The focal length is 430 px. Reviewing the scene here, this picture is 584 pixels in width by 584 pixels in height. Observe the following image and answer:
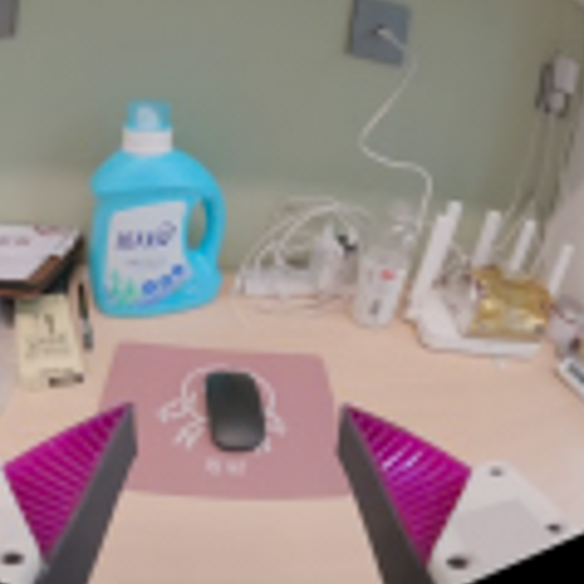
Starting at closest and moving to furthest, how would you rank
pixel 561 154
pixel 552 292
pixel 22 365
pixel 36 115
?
pixel 22 365
pixel 36 115
pixel 552 292
pixel 561 154

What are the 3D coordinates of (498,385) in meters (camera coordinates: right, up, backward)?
(0.302, -0.139, -0.564)

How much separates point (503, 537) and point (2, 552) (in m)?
0.104

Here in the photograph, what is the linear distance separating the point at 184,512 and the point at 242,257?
429 millimetres

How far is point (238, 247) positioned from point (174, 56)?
30.9 centimetres

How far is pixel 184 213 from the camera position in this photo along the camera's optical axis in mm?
508

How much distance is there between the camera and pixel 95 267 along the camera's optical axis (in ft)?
1.666

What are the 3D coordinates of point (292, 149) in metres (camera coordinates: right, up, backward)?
(0.003, 0.206, -0.602)

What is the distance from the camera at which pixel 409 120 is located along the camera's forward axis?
1.995ft

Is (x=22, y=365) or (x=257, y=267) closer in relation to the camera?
(x=22, y=365)

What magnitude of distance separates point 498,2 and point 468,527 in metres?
0.734

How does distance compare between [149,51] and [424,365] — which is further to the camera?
[424,365]

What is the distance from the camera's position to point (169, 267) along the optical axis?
0.532 meters

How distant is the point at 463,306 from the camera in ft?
1.958

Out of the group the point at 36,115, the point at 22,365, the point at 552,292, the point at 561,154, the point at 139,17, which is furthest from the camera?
the point at 561,154

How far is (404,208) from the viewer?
1.819ft

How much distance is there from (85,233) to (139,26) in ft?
1.066

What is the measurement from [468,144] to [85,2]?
62.6 centimetres

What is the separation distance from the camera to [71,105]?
1.636ft

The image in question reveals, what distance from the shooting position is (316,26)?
0.507 meters

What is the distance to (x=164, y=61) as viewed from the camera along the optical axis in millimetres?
495

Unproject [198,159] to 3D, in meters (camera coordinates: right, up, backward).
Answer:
(-0.131, 0.189, -0.583)

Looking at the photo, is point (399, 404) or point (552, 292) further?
point (552, 292)
